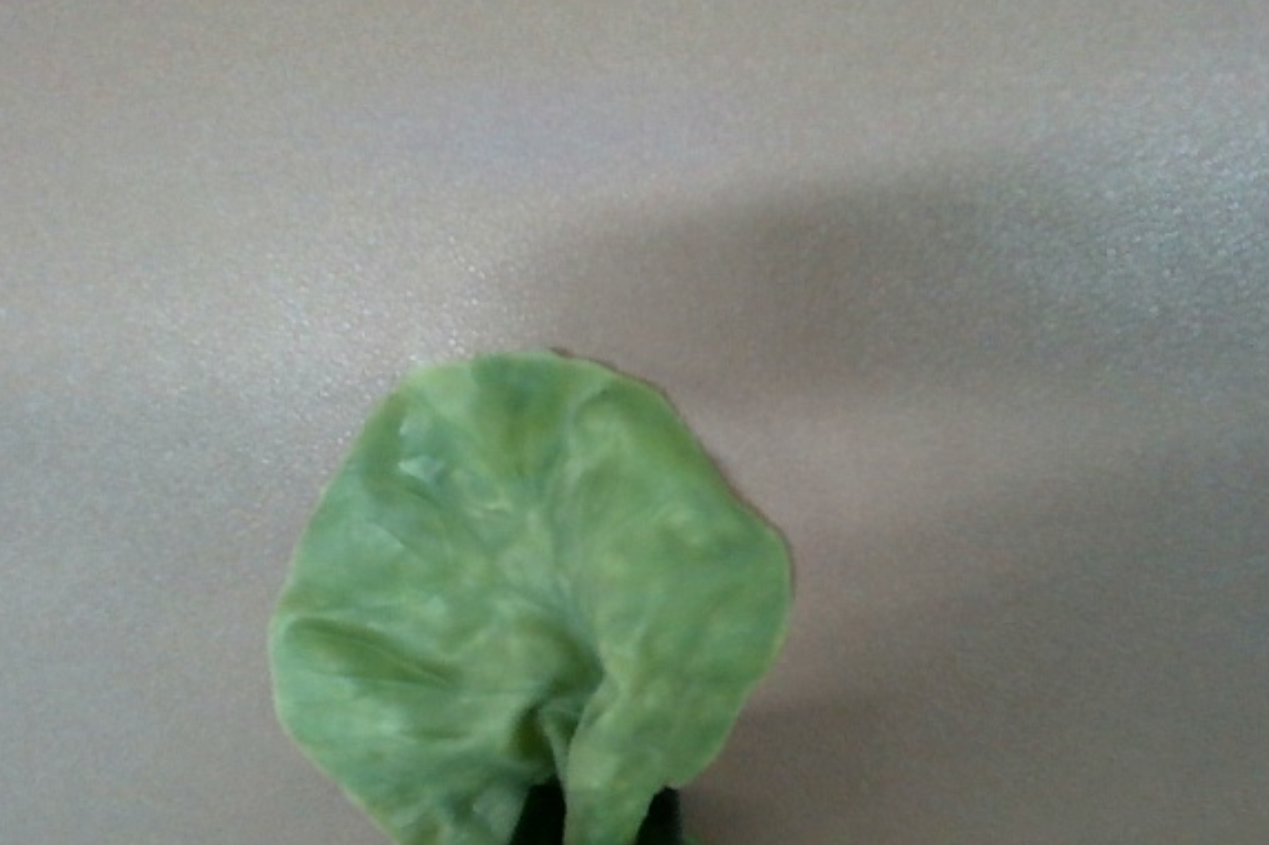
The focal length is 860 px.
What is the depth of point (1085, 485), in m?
0.138
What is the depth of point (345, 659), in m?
0.139
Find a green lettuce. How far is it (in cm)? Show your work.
Location: (532, 594)
Edge pixels: (288, 582), (715, 753)
Size in the image = sqrt((715 - 288)**2 + (753 - 582)**2) = 460 px
Physical size ~ 7.7 cm
Distance = focal length * physical size / size in the image = 860 * 7.7 / 460 = 14.4 cm
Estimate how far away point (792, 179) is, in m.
0.130
